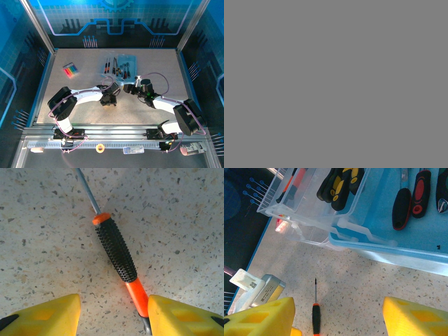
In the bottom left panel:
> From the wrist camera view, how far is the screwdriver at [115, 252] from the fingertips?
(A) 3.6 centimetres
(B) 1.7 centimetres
A
